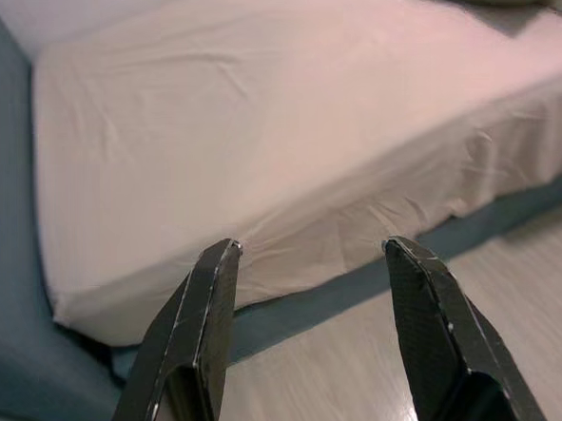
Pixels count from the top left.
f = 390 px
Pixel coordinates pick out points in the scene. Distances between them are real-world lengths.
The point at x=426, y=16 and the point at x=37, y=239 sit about 79.8 centimeters from each other.
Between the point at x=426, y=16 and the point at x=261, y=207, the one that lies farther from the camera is the point at x=426, y=16.
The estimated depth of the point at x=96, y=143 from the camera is 71.8 centimeters.
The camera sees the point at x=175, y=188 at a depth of 59.9 centimeters.
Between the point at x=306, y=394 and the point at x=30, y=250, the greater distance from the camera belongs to the point at x=306, y=394.
